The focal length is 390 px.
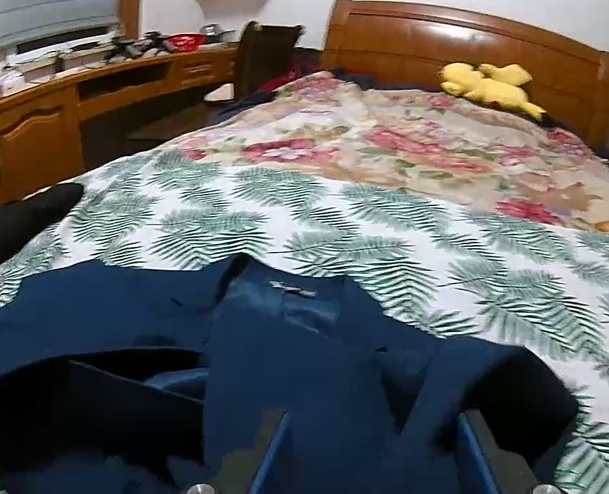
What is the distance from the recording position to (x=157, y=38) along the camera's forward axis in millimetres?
1665

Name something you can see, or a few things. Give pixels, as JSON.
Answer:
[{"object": "wooden desk", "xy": [5, 127]}]

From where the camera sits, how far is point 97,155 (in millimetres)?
1392

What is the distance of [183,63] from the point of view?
1.627 meters

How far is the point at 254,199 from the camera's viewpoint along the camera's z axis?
615mm

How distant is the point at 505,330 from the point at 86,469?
379 mm

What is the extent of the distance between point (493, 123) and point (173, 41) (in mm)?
1567

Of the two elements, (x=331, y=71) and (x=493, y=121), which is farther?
(x=331, y=71)

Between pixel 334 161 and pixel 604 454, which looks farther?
pixel 334 161

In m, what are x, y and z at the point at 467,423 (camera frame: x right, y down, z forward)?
(0.043, 0.047, 0.090)

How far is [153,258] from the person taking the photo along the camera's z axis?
0.453 meters

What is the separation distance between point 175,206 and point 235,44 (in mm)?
1882

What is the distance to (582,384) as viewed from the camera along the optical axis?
27.1 centimetres

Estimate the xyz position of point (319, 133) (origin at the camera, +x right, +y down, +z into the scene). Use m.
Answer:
(0.032, -0.309, 1.028)

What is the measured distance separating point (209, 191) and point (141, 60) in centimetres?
118.1

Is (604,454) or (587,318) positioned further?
(587,318)

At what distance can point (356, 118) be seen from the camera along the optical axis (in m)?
1.231

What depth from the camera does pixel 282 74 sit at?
1648 millimetres
